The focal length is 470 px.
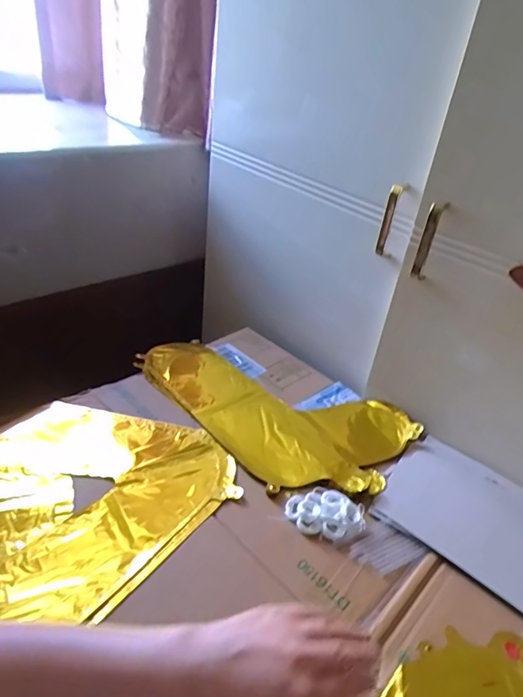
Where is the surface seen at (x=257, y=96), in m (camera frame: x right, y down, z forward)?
(-0.010, -0.596, 1.115)

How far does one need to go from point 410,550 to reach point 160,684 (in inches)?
12.57

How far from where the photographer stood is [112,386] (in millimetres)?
724

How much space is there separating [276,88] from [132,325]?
0.676 metres

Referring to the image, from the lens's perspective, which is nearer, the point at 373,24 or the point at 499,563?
the point at 499,563

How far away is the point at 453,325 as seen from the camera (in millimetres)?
645

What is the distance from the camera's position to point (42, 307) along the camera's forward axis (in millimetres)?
899

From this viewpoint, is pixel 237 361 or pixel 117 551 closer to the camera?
pixel 117 551

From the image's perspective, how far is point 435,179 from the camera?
580mm

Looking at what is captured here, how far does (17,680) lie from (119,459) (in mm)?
282

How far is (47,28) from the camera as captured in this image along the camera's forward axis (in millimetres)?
1623

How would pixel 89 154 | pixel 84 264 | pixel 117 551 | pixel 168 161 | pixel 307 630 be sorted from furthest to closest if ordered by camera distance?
pixel 84 264 → pixel 168 161 → pixel 89 154 → pixel 117 551 → pixel 307 630

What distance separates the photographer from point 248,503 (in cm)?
56.5

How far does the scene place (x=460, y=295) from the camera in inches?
24.68

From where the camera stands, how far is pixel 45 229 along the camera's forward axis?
1006mm

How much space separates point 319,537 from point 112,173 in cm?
83.6

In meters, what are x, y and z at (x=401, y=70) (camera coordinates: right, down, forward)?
(0.375, -0.747, 1.267)

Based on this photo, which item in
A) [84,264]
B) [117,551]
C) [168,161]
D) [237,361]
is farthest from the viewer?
[84,264]

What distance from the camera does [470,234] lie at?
593 millimetres

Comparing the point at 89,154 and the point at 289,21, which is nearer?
the point at 89,154

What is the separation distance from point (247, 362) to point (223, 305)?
1.137 ft

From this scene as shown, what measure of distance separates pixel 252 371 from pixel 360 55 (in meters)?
0.926

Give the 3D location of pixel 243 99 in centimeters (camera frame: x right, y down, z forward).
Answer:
(-4.1, -57.5, 109.0)
